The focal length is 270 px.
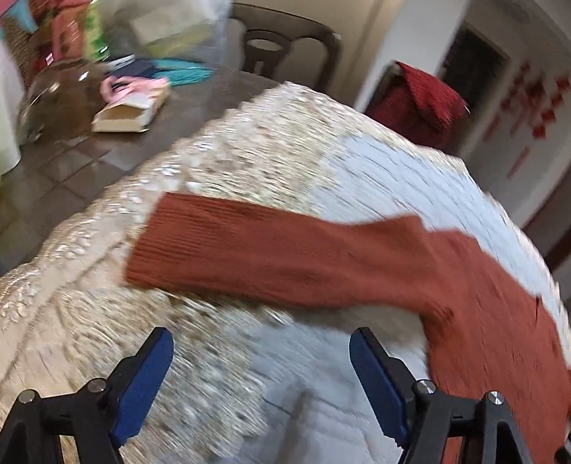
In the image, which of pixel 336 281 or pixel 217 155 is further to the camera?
pixel 217 155

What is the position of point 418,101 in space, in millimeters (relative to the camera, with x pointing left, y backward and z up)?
(-502, -842, 493)

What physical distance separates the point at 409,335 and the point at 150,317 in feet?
0.520

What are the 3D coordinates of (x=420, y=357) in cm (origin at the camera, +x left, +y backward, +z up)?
(-9.2, -15.0, -8.0)

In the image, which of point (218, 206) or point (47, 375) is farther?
point (218, 206)

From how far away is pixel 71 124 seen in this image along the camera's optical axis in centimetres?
20.8

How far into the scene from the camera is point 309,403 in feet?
0.362

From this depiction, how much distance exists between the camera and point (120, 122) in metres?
0.228

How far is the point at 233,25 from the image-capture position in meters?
0.597

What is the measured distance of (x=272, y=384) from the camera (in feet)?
0.366

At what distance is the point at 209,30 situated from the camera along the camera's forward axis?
482 millimetres

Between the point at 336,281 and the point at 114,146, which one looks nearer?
the point at 336,281

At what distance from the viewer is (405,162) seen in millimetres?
383

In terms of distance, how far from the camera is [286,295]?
146 mm

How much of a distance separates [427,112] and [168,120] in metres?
0.920

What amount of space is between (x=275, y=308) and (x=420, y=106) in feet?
3.304

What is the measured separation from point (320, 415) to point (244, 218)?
4.91 inches
